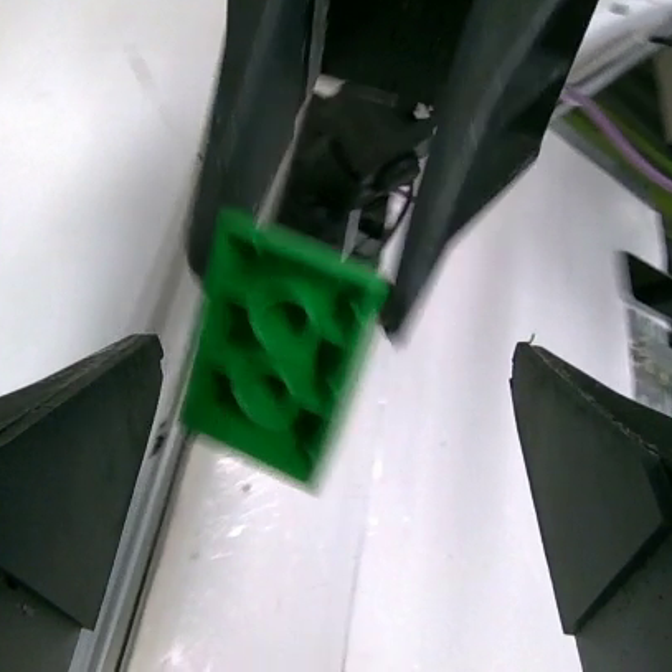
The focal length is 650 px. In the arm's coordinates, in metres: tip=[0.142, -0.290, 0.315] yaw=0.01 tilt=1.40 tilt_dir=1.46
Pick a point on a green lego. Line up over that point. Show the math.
Green lego: at (289, 309)
Going straight down, the gripper lands at: (49, 510)
Error right in the picture ≈ -0.021 m (as if seen from straight overhead; perspective puts the point's pixel right of the landing spot)
Error up in the picture ≈ -0.001 m
Picture right, in the arm's axes = (cos(yaw), sin(yaw)) = (cos(0.01), sin(0.01)) = (1.000, 0.010)
Picture up, in the arm's axes = (-sin(yaw), cos(yaw)) = (-0.010, 1.000)
Move = error right × picture right + error up × picture up = -0.021 × (1.000, 0.010) + (-0.001) × (-0.010, 1.000) = (-0.021, -0.001) m
Target = tip + move = (0.142, -0.290) + (-0.021, -0.001) = (0.121, -0.291) m
Length of the move = √((-0.021)² + (-0.001)²) = 0.021 m
Lined up already (within 0.02 m)? 0.021 ≥ 0.02, so no
